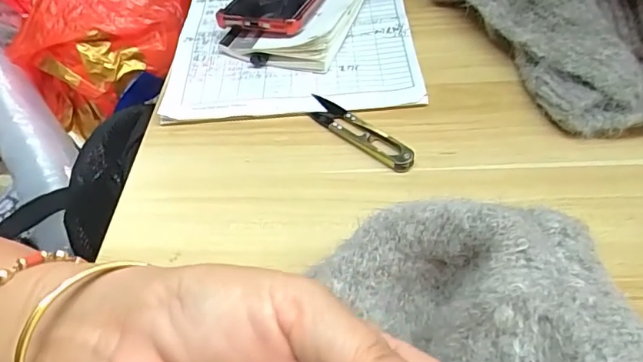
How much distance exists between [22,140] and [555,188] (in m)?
0.512

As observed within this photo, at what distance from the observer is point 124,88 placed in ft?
1.821

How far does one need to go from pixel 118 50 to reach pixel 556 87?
448 mm

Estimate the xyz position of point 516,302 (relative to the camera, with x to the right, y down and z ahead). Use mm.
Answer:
(70, 44, 176)

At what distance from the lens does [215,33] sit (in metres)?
0.432

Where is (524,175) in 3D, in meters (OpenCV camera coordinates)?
(0.136, -0.004, 0.328)

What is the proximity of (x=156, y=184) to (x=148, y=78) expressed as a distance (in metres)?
0.274

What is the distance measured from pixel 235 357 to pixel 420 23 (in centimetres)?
38.9

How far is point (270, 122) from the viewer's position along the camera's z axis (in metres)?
0.368

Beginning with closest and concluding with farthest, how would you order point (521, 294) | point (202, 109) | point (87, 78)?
point (521, 294) → point (202, 109) → point (87, 78)

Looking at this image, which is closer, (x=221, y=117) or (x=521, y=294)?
(x=521, y=294)

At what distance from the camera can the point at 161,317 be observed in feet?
0.468

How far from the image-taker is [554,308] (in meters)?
0.172

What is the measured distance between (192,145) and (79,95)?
0.940 feet

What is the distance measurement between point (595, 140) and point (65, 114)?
1.856 feet

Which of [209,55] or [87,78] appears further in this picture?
[87,78]

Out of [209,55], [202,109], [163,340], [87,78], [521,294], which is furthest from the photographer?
[87,78]

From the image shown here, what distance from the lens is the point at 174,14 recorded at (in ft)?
1.839

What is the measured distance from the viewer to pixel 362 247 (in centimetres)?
22.0

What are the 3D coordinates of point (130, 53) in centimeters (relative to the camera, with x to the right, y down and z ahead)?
(-21.5, -14.3, 55.0)

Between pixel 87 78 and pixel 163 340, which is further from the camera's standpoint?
pixel 87 78

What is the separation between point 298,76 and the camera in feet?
1.307

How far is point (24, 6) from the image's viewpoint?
540 mm
